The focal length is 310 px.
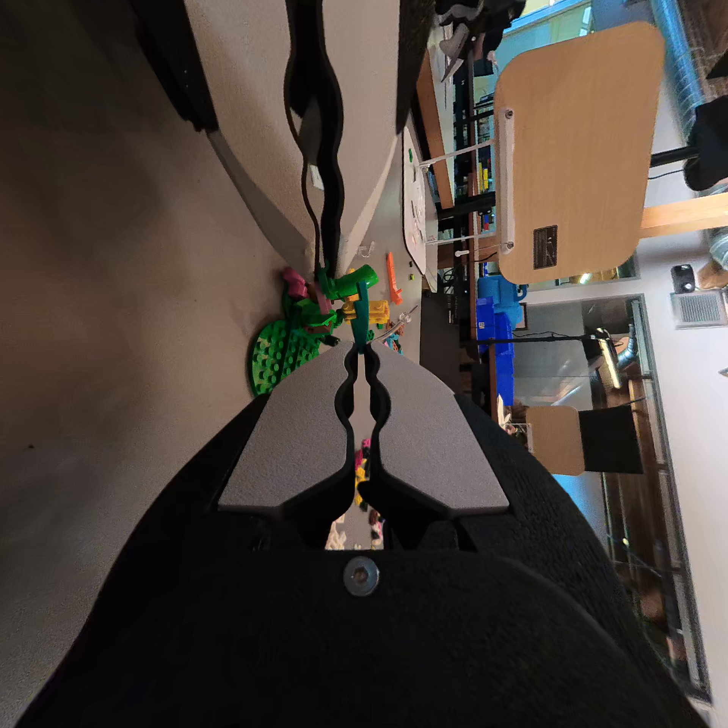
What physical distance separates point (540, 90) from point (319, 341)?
552mm

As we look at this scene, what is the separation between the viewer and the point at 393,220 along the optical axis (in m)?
0.46

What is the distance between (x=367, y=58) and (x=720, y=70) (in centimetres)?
98.0

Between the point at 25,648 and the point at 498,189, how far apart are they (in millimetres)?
660

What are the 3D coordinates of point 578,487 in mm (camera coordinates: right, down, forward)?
(2363, 1358, 3360)

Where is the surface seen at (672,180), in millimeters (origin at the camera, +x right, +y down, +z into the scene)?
(3291, -1956, 3258)

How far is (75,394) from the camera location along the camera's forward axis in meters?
0.10

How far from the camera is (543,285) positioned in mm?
4374

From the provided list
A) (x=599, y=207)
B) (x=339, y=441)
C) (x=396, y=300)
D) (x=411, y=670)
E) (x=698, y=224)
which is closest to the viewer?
(x=411, y=670)

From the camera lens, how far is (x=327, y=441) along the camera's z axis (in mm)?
79

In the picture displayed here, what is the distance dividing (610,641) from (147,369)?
0.508 feet

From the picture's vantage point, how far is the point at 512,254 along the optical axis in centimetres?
55.6

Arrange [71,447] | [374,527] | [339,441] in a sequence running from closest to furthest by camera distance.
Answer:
[339,441] < [71,447] < [374,527]

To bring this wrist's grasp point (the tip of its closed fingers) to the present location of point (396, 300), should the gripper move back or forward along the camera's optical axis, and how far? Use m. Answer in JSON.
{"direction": "forward", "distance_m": 0.292}

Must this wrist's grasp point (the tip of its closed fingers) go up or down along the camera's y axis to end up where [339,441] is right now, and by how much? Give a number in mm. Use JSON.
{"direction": "down", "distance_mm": 28}

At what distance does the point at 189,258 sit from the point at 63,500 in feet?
0.35

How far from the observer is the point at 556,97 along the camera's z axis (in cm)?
46.7

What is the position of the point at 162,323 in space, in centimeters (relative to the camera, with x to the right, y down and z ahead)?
(-8.8, -1.8, 13.3)

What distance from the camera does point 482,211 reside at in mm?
835

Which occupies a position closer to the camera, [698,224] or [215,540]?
[215,540]

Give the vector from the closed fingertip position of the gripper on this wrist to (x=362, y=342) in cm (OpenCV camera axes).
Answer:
(0.0, -0.2, -0.6)

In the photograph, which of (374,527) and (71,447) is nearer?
(71,447)

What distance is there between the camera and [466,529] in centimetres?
6.0

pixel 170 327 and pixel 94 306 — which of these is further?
pixel 170 327

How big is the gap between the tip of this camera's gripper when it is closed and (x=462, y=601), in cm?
10.9

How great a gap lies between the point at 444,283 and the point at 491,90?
133.22 inches

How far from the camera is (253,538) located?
5.9 cm
